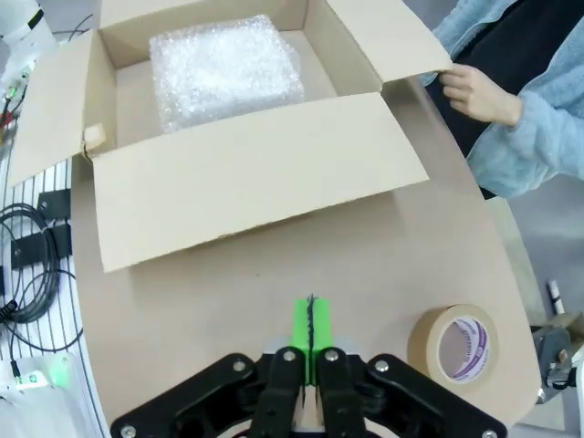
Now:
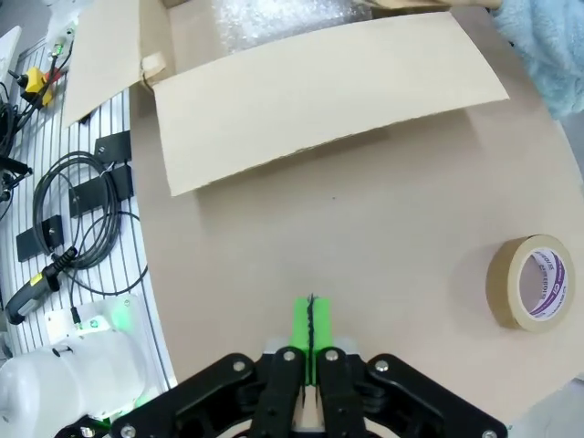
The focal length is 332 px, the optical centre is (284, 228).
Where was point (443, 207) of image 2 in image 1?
[364, 282]
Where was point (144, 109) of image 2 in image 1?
[84, 174]
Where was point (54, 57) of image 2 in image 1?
[7, 99]
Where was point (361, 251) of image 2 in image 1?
[285, 325]
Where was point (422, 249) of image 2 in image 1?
[344, 322]
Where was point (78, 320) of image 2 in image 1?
[17, 374]
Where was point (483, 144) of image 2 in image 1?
[406, 220]
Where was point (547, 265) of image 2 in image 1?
[470, 330]
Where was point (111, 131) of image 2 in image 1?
[54, 187]
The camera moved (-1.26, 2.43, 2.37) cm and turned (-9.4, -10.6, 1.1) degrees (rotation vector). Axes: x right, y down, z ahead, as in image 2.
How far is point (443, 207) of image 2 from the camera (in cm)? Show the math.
In image 1: (364, 282)
Lens distortion: too large to triangulate
Depth ≈ 35.2 cm
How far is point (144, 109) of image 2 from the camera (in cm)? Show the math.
In image 1: (84, 174)
Lens distortion: too large to triangulate
Depth ≈ 41.3 cm
